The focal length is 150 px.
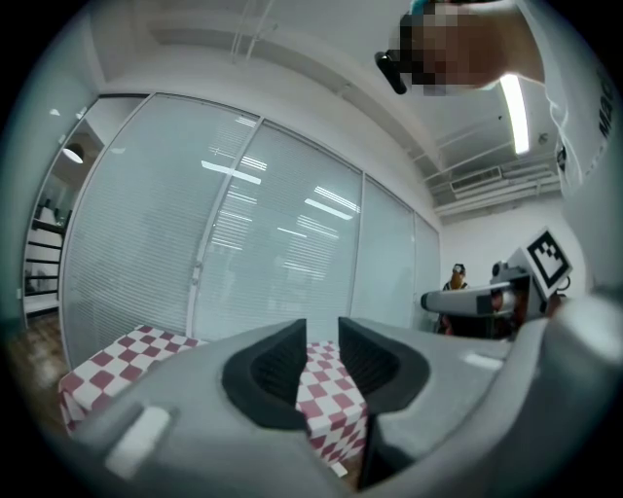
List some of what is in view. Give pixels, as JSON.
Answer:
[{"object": "person", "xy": [458, 278]}]

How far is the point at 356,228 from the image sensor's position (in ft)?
4.687

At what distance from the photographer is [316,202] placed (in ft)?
4.076

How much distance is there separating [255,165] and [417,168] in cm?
314.8

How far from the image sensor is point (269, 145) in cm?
108.4

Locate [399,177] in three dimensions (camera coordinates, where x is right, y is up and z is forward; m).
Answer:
(1.304, 1.124, 2.028)

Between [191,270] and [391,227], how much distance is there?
2038mm

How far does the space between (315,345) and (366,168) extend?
1.949 meters

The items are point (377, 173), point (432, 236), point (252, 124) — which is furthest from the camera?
point (432, 236)

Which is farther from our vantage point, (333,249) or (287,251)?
(333,249)

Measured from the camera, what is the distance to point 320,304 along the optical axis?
3.724 feet

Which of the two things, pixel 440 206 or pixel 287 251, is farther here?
pixel 440 206

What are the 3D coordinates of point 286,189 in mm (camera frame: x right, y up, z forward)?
(-247, 474, 1120)

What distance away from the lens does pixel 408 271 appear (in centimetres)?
184.2

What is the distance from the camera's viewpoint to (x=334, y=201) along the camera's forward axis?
1335 mm

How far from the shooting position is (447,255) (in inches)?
101.05

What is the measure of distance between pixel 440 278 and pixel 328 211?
9.566 feet

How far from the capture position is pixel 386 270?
5.236 ft
